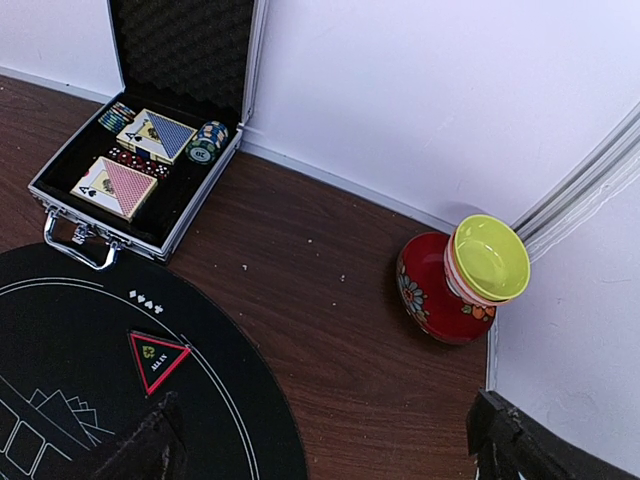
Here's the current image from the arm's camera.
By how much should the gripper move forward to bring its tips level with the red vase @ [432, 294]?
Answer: Around 28.4 centimeters to go.
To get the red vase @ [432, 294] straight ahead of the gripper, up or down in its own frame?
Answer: Move the gripper down.
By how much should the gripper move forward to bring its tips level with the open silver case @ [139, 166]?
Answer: Around 30.3 centimeters to go.
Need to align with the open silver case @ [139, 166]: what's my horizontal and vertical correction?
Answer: Slide 22.7 centimeters left and 2.0 centimeters up.
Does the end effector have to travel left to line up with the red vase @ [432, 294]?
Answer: nope
